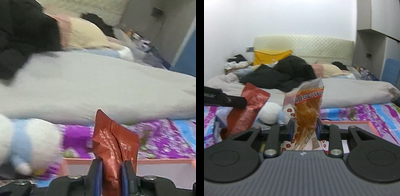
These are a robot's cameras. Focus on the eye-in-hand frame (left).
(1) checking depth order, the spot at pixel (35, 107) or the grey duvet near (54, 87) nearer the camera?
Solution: The spot at pixel (35, 107).
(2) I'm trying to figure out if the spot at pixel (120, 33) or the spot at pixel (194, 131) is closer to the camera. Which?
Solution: The spot at pixel (194, 131).
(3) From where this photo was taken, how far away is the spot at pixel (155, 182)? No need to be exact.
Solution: 10 cm.
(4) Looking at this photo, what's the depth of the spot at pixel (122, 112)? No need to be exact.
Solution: 76 cm.
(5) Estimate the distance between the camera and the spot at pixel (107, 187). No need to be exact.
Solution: 13 cm.
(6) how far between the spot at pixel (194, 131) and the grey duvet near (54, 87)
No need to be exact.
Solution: 59 cm.
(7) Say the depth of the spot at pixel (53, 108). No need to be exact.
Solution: 64 cm.
